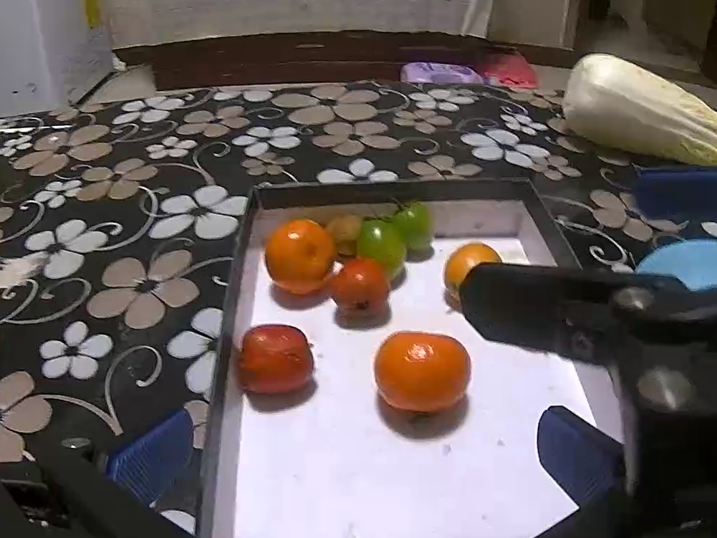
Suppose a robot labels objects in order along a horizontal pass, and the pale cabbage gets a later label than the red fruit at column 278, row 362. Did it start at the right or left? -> left
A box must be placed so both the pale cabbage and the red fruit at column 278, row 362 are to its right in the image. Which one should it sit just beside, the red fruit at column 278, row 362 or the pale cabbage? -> the red fruit
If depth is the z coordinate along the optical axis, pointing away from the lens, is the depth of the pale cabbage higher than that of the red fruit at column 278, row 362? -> yes
